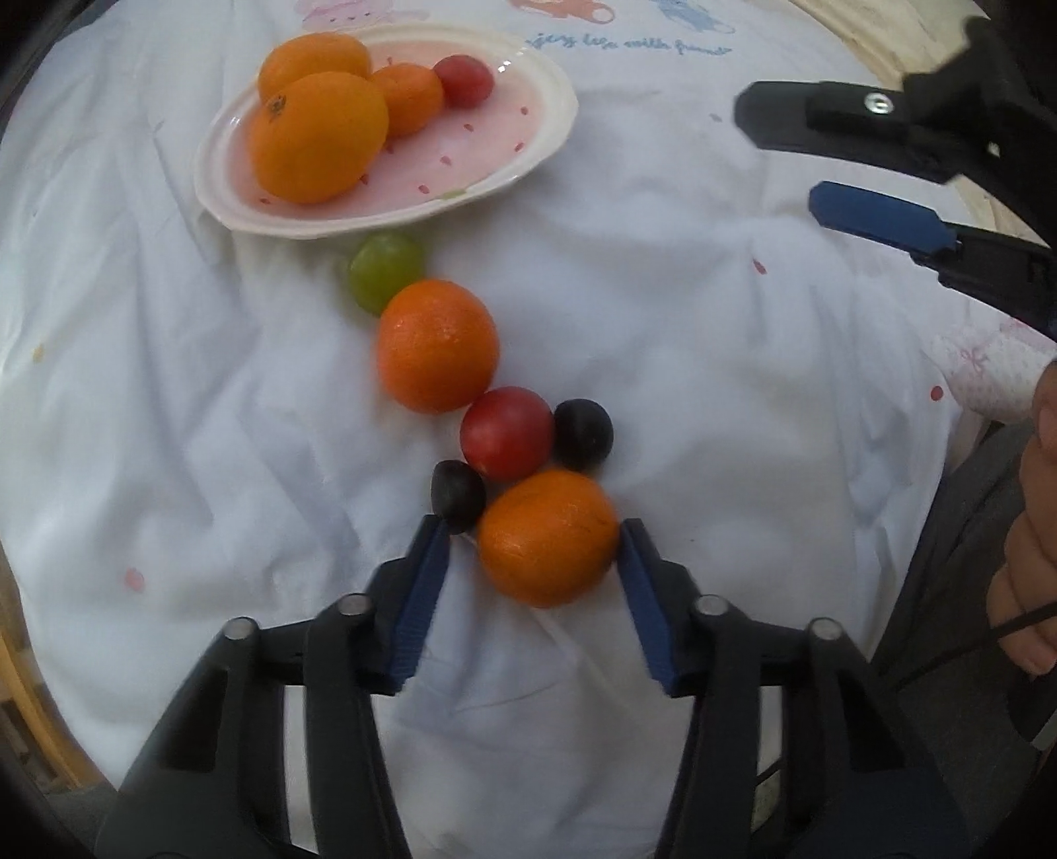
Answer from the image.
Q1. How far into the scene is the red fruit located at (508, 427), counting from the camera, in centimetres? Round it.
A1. 13

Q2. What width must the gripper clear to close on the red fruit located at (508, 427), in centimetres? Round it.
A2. 3

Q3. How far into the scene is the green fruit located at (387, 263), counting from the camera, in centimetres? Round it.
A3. 13

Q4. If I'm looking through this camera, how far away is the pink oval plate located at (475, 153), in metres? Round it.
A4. 0.17

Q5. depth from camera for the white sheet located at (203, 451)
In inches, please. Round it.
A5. 4

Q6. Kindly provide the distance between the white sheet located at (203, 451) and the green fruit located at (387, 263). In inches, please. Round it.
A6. 4

